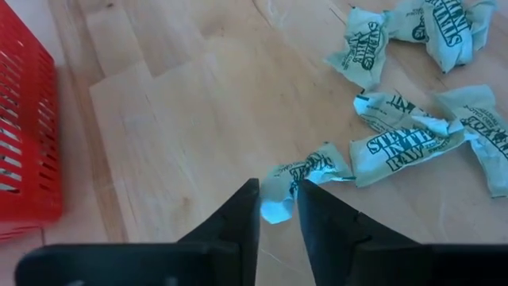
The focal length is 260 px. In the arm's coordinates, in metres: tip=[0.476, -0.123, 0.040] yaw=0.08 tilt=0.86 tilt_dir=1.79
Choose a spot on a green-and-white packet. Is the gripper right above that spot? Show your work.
Green-and-white packet: at (468, 102)
Where the gripper would land: (280, 190)
Gap right in the image ~ 0.097 m
Gap up in the image ~ 0.044 m
Image right, in the arm's axes = (cos(yaw), sin(yaw)) = (cos(0.08), sin(0.08)) = (0.997, 0.080)
Image up, in the arm's axes = (-sin(yaw), cos(yaw)) = (-0.080, 0.997)
Move = gap right * image right + gap up * image up = 0.097 * (0.997, 0.080) + 0.044 * (-0.080, 0.997) = (0.093, 0.052) m
Goal = tip + move = (0.476, -0.123) + (0.093, 0.052) = (0.569, -0.071) m
Distance to move = sqrt(0.093**2 + 0.052**2) = 0.107 m
Lined up (within 0.02 m)? 0.107 >= 0.02, so no
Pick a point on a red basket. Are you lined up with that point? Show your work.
Red basket: at (30, 194)
Where the gripper would land: (280, 190)
Gap right in the image ~ -0.118 m
Gap up in the image ~ 0.001 m
Image right, in the arm's axes = (cos(yaw), sin(yaw)) = (cos(0.08), sin(0.08)) = (0.997, 0.080)
Image up, in the arm's axes = (-sin(yaw), cos(yaw)) = (-0.080, 0.997)
Move = gap right * image right + gap up * image up = -0.118 * (0.997, 0.080) + 0.001 * (-0.080, 0.997) = (-0.118, -0.008) m
Goal = tip + move = (0.476, -0.123) + (-0.118, -0.008) = (0.358, -0.131) m
Distance to move = sqrt((-0.118)**2 + (-0.008)**2) = 0.118 m
Lined up (within 0.02 m)? 0.118 >= 0.02, so no
